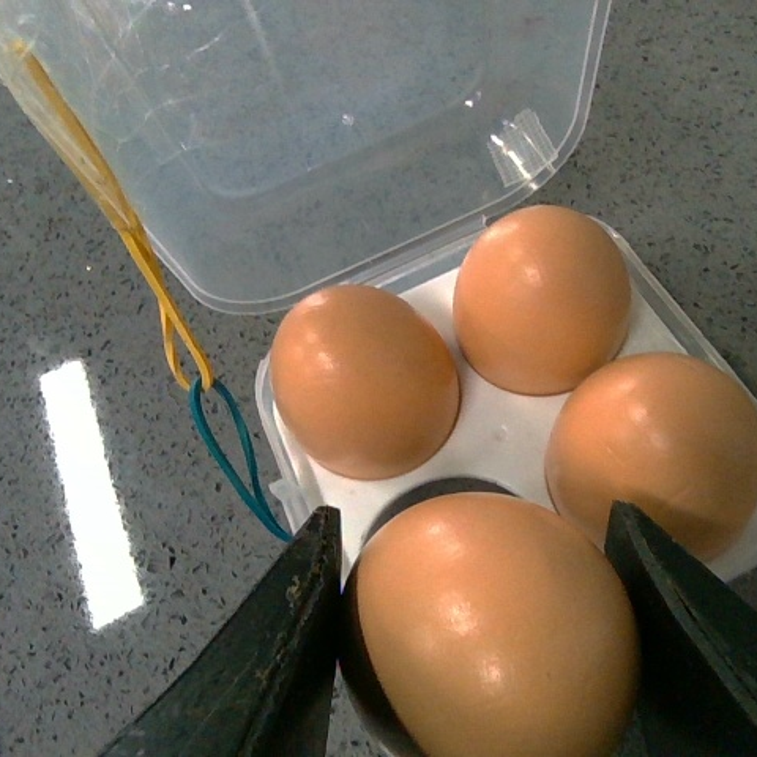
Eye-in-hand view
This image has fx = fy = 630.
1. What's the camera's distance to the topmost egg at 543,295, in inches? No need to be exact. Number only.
5
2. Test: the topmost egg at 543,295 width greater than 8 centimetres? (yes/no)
No.
